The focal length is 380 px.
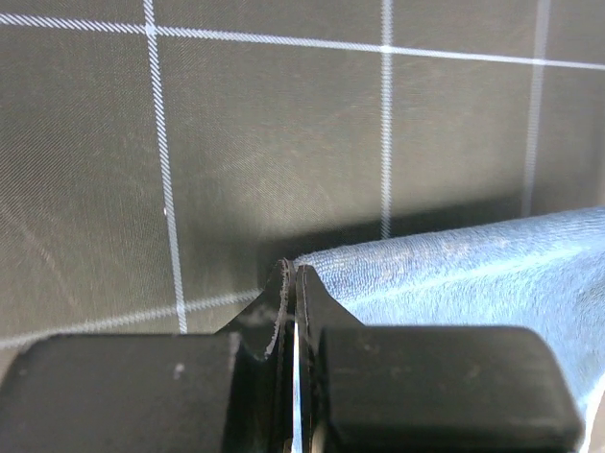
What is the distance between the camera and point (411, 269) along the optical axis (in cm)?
17.2

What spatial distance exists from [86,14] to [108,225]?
0.07 meters

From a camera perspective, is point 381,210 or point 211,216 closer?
point 211,216

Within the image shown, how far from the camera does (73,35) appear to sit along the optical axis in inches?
5.03

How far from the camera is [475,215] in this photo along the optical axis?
0.722 feet

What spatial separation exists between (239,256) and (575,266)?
0.671 feet

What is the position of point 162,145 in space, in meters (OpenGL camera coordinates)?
(-0.054, 0.031, -0.145)

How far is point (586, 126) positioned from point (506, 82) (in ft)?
0.27

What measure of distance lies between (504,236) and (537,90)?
100 millimetres

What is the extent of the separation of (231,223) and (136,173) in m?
0.04

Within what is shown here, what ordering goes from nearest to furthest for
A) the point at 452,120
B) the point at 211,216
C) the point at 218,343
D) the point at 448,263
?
the point at 218,343
the point at 211,216
the point at 448,263
the point at 452,120

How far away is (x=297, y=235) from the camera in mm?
175

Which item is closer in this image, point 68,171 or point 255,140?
point 68,171

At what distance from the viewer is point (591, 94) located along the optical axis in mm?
244

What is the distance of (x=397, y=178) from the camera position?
0.632ft

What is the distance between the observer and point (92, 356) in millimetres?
33

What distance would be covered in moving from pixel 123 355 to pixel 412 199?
0.602ft

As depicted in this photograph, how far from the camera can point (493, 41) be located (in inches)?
8.01

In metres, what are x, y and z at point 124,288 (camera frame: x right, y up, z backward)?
(-0.070, -0.024, -0.148)

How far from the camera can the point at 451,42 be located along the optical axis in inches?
7.57

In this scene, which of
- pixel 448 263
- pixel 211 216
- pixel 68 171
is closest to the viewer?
pixel 68 171

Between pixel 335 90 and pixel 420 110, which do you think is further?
pixel 420 110

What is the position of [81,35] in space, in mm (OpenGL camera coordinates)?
(-76, 66, -129)
